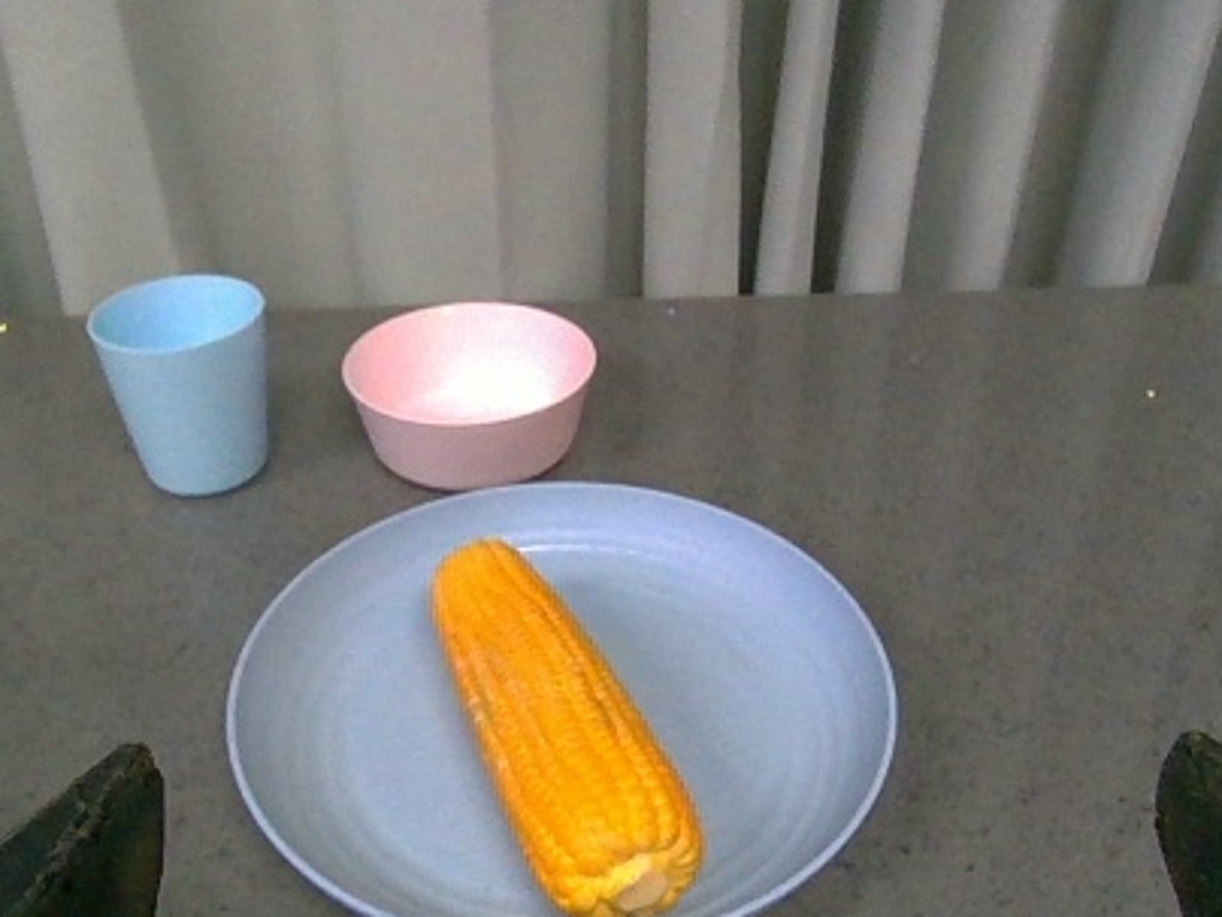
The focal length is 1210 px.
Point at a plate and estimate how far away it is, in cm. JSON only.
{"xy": [754, 667], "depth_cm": 44.4}
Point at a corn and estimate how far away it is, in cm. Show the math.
Position in the image: (594, 797)
Opposite edges: (487, 766), (627, 695)
Apparent size = sqrt((627 - 487)^2 + (766 - 695)^2) = 157 px
Actual size: about 4.9 cm
Distance from the camera = focal length * actual size / apparent size = 1210 * 4.9 / 157 = 37.8 cm
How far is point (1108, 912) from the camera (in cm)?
36.3
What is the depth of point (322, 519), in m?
0.544
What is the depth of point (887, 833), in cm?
38.9
